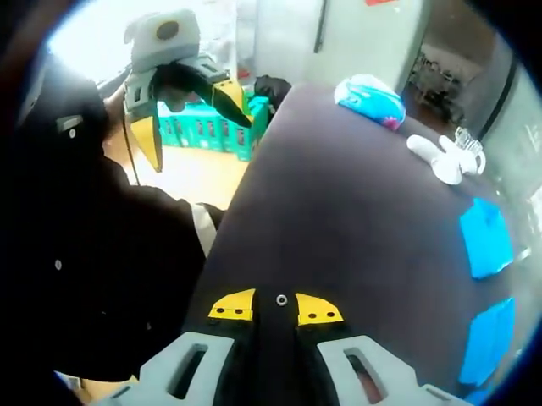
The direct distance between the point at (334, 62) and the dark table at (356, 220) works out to 1499 mm.
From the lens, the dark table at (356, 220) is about 176 mm away.
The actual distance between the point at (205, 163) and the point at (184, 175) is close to 179 mm.
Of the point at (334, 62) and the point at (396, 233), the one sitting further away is the point at (334, 62).
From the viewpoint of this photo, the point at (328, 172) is 207 mm away.
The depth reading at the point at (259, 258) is 151 mm.
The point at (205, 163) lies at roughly 1199 mm from the camera.
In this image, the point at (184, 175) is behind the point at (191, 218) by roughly 849 mm.
